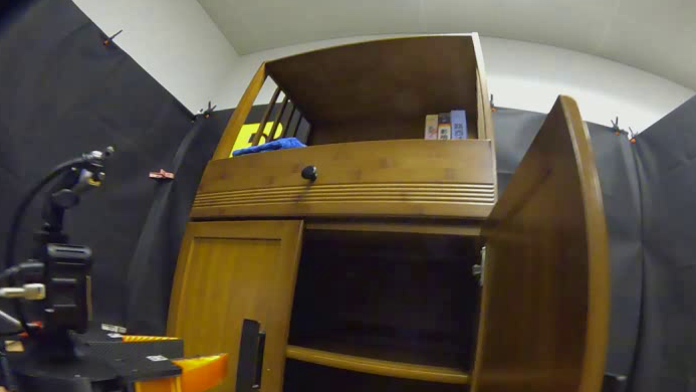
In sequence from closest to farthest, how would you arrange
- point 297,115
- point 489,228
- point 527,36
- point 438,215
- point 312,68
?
point 489,228, point 438,215, point 312,68, point 297,115, point 527,36

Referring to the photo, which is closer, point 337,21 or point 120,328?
point 120,328

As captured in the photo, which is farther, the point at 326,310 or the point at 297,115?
the point at 297,115

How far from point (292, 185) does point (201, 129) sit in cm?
103.5

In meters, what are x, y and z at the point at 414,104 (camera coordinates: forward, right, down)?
(0.914, 0.187, -0.318)

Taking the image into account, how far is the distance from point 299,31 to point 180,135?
48.60 inches

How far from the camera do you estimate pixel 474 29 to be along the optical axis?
5.582ft

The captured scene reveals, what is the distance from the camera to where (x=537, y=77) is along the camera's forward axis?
139.4cm

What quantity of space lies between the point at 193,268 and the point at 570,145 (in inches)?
23.36

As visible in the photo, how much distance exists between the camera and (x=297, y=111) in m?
1.098

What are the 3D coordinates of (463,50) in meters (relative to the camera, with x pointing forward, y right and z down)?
(0.701, 0.268, -0.432)

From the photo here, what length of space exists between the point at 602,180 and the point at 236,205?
41.84 inches

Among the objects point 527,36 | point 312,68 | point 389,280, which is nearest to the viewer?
point 389,280

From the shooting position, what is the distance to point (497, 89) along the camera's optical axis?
1373mm

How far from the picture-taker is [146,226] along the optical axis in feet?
3.550

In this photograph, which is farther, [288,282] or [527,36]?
[527,36]

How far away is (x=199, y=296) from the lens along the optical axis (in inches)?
19.88

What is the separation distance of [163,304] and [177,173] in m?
0.598

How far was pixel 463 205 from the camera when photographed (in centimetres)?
41.2

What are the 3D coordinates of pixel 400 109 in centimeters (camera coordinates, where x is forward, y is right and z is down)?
(94.6, 15.0, -30.7)

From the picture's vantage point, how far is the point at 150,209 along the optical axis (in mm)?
1115

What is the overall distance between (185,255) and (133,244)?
2.259 ft

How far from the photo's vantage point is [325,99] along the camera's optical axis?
37.93 inches
